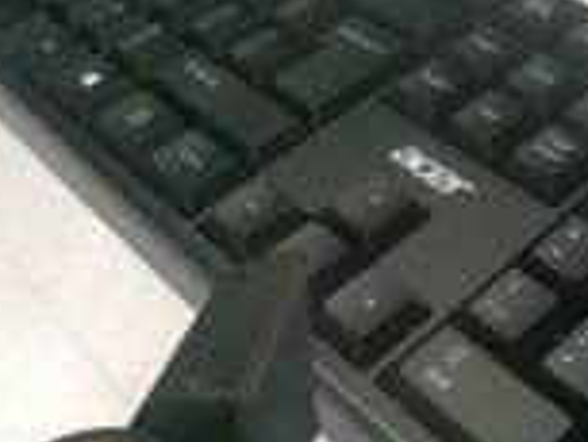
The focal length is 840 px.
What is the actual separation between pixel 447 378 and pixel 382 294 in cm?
2.4

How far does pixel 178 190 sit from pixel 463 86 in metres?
0.073

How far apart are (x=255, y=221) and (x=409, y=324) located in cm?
4.3

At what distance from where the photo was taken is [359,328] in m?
0.162

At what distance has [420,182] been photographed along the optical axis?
7.51 inches

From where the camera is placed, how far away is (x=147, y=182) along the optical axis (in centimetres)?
20.8

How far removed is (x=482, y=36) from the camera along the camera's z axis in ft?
0.709

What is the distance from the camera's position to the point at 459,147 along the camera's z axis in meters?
0.198

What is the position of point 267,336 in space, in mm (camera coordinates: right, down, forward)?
(-2, 11, 83)

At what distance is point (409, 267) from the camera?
175 millimetres

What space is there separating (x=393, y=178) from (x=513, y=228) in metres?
0.031

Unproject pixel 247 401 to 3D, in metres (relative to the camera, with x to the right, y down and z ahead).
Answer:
(-0.004, 0.016, 0.073)

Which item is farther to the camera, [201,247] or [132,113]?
[132,113]

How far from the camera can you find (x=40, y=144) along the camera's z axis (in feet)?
0.824

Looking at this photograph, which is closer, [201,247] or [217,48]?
[201,247]

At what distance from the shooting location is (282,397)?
0.084 m

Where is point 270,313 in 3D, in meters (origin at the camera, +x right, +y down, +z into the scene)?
(-0.002, 0.010, 0.088)

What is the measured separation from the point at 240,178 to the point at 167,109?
3.1cm

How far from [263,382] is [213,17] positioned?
183mm

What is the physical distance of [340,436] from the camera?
0.539ft
